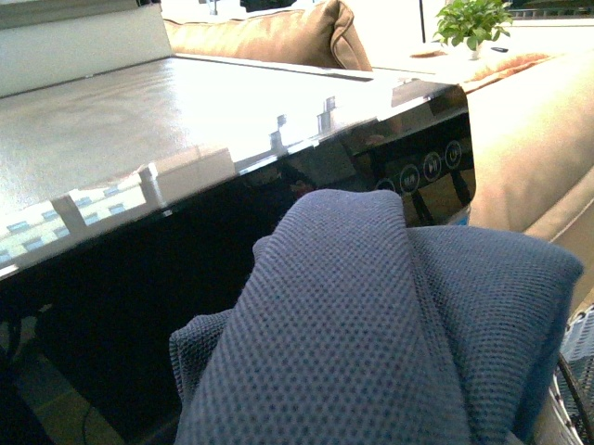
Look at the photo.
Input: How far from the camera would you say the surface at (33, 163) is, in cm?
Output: 23.4
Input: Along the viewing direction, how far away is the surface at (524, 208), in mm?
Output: 431
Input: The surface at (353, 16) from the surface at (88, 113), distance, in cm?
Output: 42.3
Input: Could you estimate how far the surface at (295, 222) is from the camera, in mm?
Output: 77
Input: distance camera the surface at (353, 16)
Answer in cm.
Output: 56.7
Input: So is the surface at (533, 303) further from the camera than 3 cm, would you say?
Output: Yep
